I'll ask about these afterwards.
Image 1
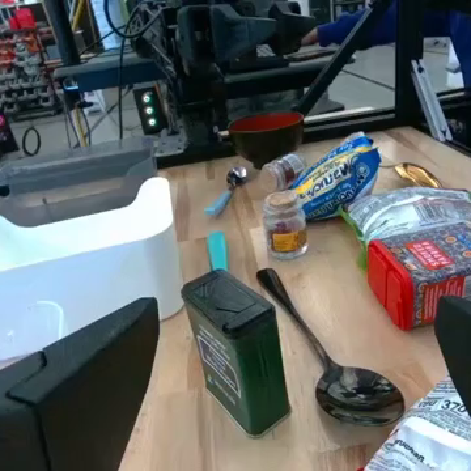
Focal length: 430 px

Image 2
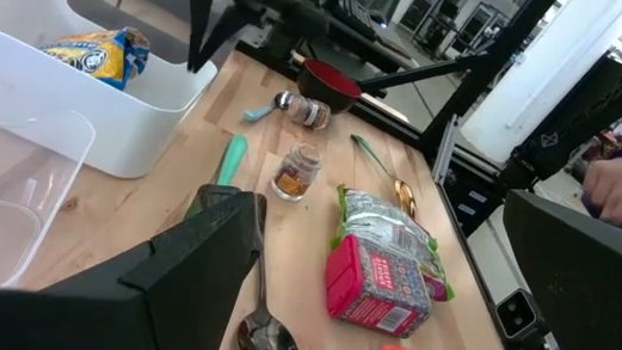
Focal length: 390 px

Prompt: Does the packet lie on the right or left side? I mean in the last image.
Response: left

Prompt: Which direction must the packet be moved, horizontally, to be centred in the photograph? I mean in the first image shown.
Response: left

